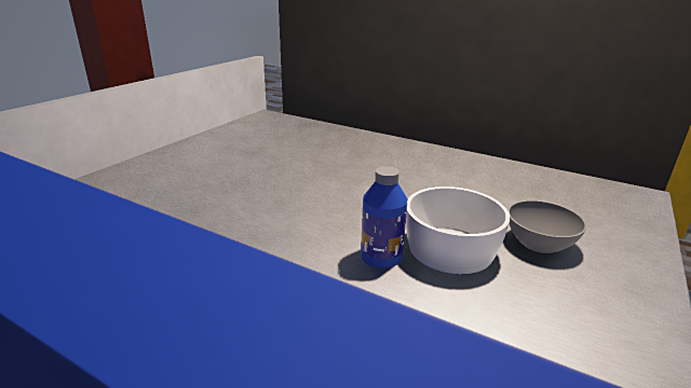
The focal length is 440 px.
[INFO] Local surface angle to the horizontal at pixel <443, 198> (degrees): 86
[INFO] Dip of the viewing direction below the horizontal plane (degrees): 27
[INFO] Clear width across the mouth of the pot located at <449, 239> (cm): 12.9
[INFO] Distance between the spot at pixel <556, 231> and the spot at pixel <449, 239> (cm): 21.9
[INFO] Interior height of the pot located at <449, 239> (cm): 6.4
